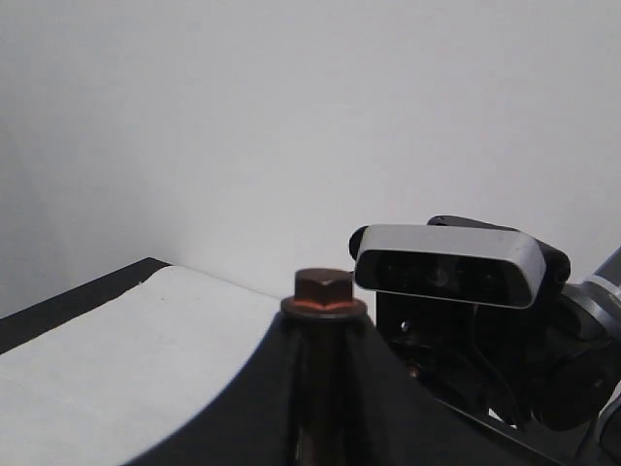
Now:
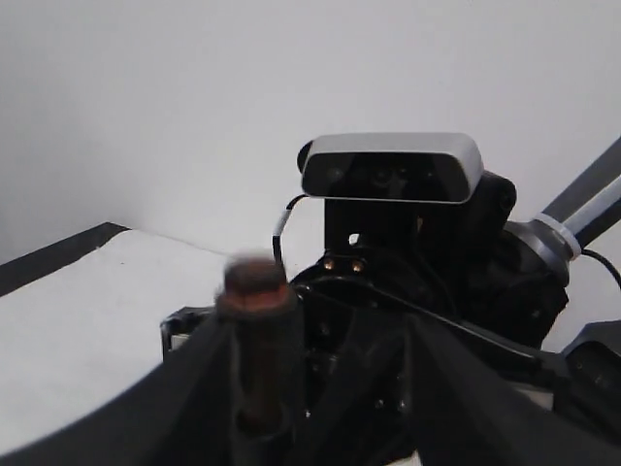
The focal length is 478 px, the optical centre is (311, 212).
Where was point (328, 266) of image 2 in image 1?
moved
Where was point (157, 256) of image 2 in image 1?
[196, 293]
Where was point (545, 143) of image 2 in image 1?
[587, 193]
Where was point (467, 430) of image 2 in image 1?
on the gripper
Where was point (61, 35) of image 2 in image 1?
[117, 83]
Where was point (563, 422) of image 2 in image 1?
on the gripper
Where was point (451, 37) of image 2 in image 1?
[489, 89]
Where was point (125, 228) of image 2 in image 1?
[166, 264]
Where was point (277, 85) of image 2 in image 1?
[317, 132]
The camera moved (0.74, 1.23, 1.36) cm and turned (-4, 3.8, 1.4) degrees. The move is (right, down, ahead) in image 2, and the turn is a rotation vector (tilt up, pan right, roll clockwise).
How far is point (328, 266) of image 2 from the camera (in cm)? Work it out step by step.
Match in image 1: it moved, so can't triangulate
Depth by eye ≈ 19.6 cm
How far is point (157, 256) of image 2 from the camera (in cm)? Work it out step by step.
Match in image 1: (196, 293)
Lens distortion: small
With the camera's turn undone = (196, 293) rotated by (4, -3.8, -1.4) degrees = (165, 263)
Shift in x = 165 − 157 = 8 px, too small to triangulate
Depth by eye ≈ 77.4 cm
